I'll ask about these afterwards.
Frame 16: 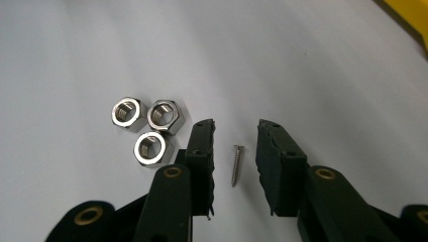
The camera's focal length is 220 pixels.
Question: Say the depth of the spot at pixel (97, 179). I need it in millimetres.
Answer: 146 mm

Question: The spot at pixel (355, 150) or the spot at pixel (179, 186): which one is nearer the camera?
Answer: The spot at pixel (179, 186)

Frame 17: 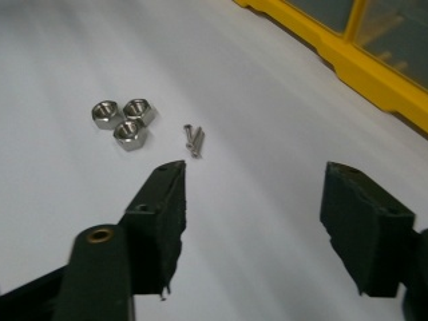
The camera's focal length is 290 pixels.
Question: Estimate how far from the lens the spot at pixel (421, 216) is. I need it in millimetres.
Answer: 174 mm

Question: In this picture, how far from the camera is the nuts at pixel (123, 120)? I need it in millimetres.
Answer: 230 mm

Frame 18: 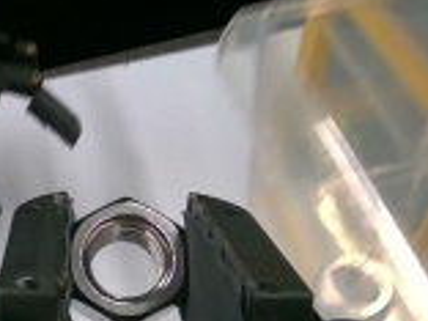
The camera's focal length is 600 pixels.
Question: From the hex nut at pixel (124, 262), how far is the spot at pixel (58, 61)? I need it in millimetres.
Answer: 988 mm

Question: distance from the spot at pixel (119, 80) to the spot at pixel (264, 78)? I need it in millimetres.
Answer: 427 mm

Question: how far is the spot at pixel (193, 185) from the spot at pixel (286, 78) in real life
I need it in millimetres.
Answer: 340 mm

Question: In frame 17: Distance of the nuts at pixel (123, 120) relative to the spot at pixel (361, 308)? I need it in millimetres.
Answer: 201 mm

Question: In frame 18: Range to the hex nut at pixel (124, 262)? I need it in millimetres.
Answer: 453 mm

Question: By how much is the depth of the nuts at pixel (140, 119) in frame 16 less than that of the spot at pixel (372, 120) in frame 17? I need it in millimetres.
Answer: 74 mm

